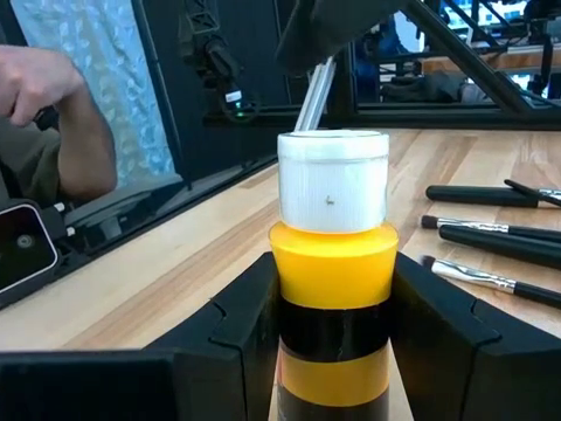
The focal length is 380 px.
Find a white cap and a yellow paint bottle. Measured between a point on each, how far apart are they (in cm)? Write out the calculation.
White cap: at (332, 159), depth ≈ 8.2 cm
Yellow paint bottle: at (334, 240), depth ≈ 8.6 cm
Offset across the image ≈ 1.8 cm
Depth offset = 8.6 − 8.2 = 0.4 cm
Total distance = √(offset across the image² + depth offset²) = √(1.8² + 0.4²) = 1.8 cm
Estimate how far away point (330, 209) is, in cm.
8.5
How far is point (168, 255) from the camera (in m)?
0.26
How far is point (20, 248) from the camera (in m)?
0.22
